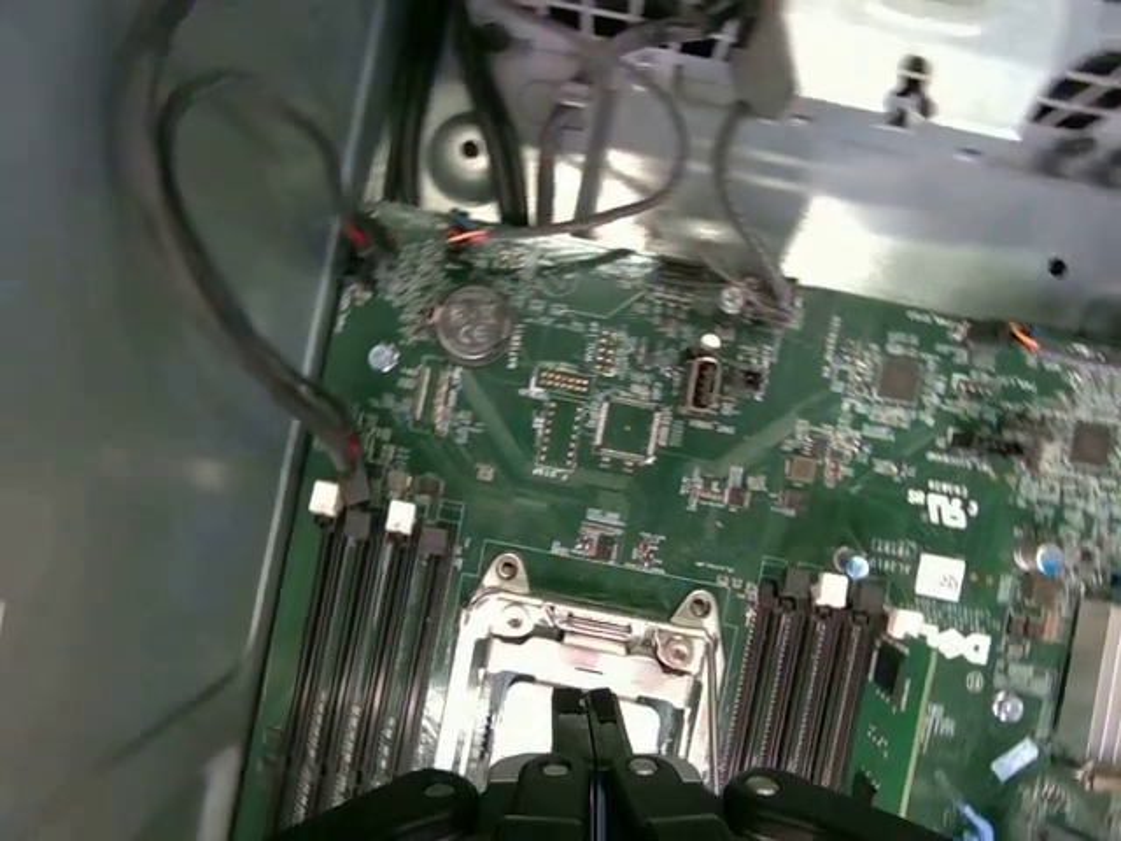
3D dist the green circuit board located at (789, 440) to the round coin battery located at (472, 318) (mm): 96
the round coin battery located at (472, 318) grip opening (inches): 0.9
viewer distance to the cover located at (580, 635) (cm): 19.1
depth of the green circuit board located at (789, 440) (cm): 19.8
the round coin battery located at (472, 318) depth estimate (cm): 19.2
